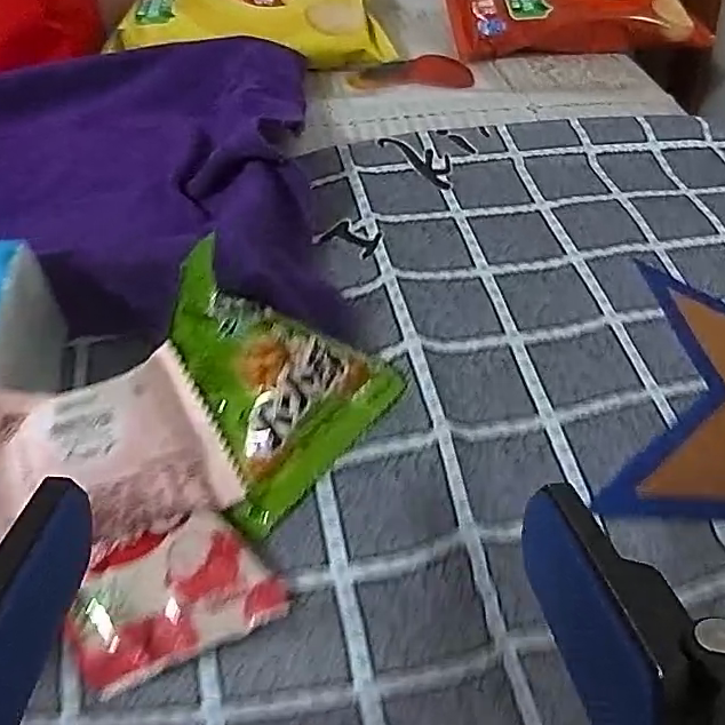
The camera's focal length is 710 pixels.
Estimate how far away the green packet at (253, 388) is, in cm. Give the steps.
True size ~ 7.1 cm
Edges: (174, 311), (332, 464)
Size in the image = sqrt((332 - 174)**2 + (464 - 311)**2) = 220 px
Distance from the camera = focal length * true size / size in the image = 710 * 7.1 / 220 = 22.9 cm
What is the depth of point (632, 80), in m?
0.426
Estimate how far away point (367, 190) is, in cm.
32.6
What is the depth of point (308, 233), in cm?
29.6
